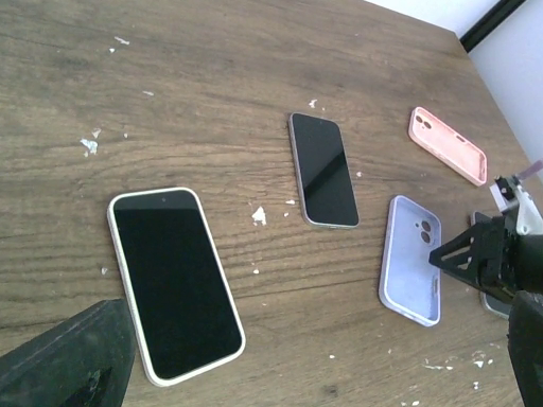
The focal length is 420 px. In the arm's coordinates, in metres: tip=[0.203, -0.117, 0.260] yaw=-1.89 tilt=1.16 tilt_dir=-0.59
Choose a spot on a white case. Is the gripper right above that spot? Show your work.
White case: pixel (159, 382)
Going straight down, the gripper lands: below the image
Error right in the image ≈ 0.013 m
Error up in the image ≈ 0.027 m
Image right, in the arm's axes = (cos(yaw), sin(yaw)) = (cos(-1.89), sin(-1.89)) = (-0.314, -0.949)
Image up, in the arm's axes = (-sin(yaw), cos(yaw)) = (0.949, -0.314)
Move = error right × image right + error up × image up = 0.013 × (-0.314, -0.949) + 0.027 × (0.949, -0.314) = (0.022, -0.021) m
Goal = tip + move = (0.203, -0.117) + (0.022, -0.021) = (0.225, -0.138) m
Distance to move = √(0.022² + (-0.021)²) = 0.030 m
Lined up (within 0.02 m)? 0.030 ≥ 0.02, so no
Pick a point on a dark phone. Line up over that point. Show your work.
Dark phone: pixel (325, 180)
Going straight down, the gripper lands: below the image
Error right in the image ≈ 0.153 m
Error up in the image ≈ 0.251 m
Image right, in the arm's axes = (cos(yaw), sin(yaw)) = (cos(-1.89), sin(-1.89)) = (-0.314, -0.949)
Image up, in the arm's axes = (-sin(yaw), cos(yaw)) = (0.949, -0.314)
Move = error right × image right + error up × image up = 0.153 × (-0.314, -0.949) + 0.251 × (0.949, -0.314) = (0.190, -0.224) m
Goal = tip + move = (0.203, -0.117) + (0.190, -0.224) = (0.393, -0.341) m
Distance to move = √(0.190² + (-0.224)²) = 0.294 m
Lined up to begin with (within 0.02 m)? 0.294 ≥ 0.02, so no
